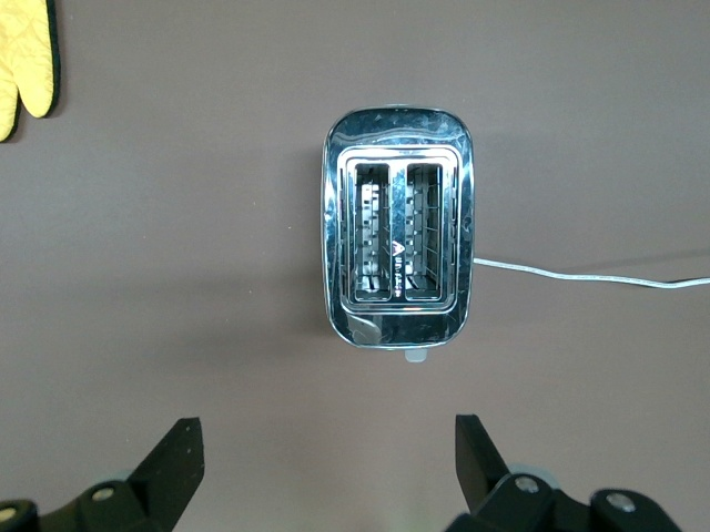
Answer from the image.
- What is the distance between the camera and point (391, 261)? Report lengths in mm.
- around 450 mm
- Who's farther from the camera here, point (387, 488) or the toaster at (397, 238)?
- point (387, 488)
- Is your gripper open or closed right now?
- My gripper is open, with its two black fingers spread wide apart.
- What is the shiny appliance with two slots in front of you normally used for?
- Toasting bread
- By what amount is point (100, 461) deeper than point (470, 167)? Report lengths in mm.
- around 237 mm
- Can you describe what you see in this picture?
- I see a shiny two-slot toaster with a white cord on a plain grayish surface, part of a yellow mitt with dark edging in the top left corner, and my two black gripper fingers at the bottom.
